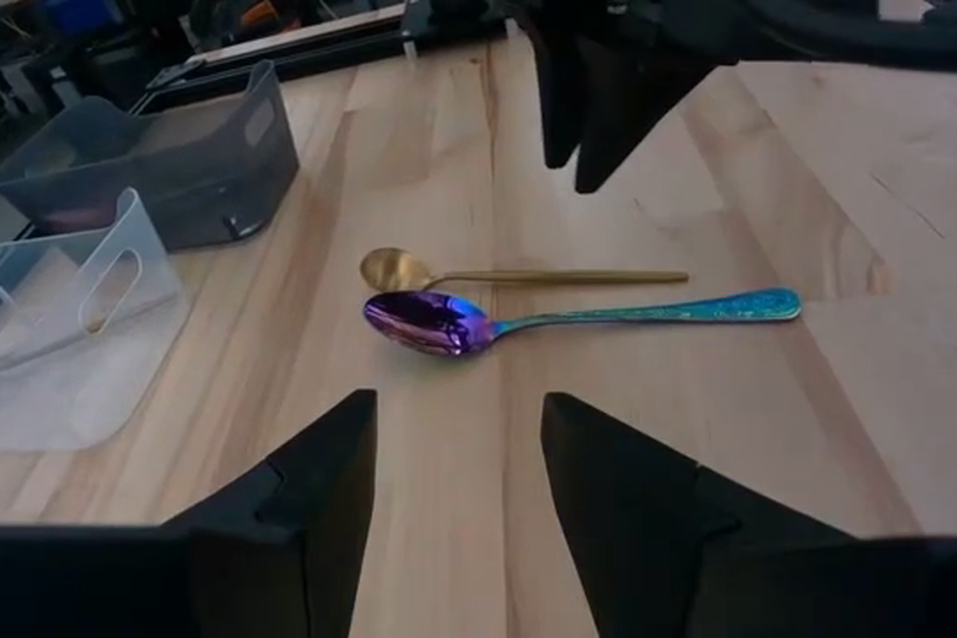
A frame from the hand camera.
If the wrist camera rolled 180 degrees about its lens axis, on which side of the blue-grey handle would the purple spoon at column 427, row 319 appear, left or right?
right

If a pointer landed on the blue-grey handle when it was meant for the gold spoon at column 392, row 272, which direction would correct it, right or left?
left

